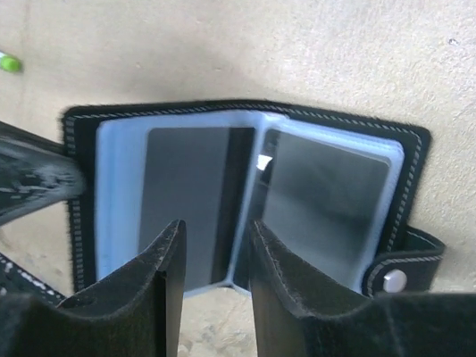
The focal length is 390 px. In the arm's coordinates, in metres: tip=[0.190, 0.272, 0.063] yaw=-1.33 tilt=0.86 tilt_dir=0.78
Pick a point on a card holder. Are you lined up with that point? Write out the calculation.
Card holder: at (222, 163)
Where the gripper would land if it went straight down: (261, 205)
Error right in the picture ≈ -0.010 m
Error up in the picture ≈ 0.021 m
Picture right, in the arm's axes = (cos(yaw), sin(yaw)) = (cos(-1.33), sin(-1.33)) = (0.238, -0.971)
Picture up, in the arm's axes = (-sin(yaw), cos(yaw)) = (0.971, 0.238)
Move = error right × picture right + error up × picture up = -0.010 × (0.238, -0.971) + 0.021 × (0.971, 0.238) = (0.018, 0.015) m
Goal = tip + move = (0.190, 0.272) + (0.018, 0.015) = (0.208, 0.287) m
Distance to move = √(0.018² + 0.015²) = 0.023 m
Lined up (within 0.02 m)? 0.023 ≥ 0.02, so no
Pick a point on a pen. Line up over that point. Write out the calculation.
Pen: at (4, 61)
Where the gripper would land if it went straight down: (261, 205)
Error right in the picture ≈ -0.187 m
Error up in the picture ≈ 0.077 m
Picture right, in the arm's axes = (cos(yaw), sin(yaw)) = (cos(-1.33), sin(-1.33)) = (0.238, -0.971)
Picture up, in the arm's axes = (-sin(yaw), cos(yaw)) = (0.971, 0.238)
Move = error right × picture right + error up × picture up = -0.187 × (0.238, -0.971) + 0.077 × (0.971, 0.238) = (0.030, 0.200) m
Goal = tip + move = (0.190, 0.272) + (0.030, 0.200) = (0.220, 0.472) m
Distance to move = √(0.030² + 0.200²) = 0.202 m
Lined up before the move (within 0.02 m)? 0.202 ≥ 0.02, so no
